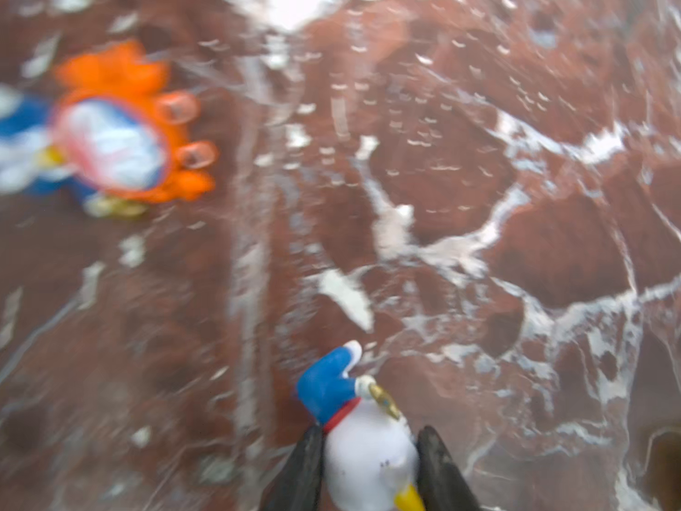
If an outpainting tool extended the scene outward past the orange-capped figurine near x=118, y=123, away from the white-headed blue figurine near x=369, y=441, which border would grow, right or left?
Left.
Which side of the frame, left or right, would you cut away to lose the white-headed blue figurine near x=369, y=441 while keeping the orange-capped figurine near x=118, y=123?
Right.
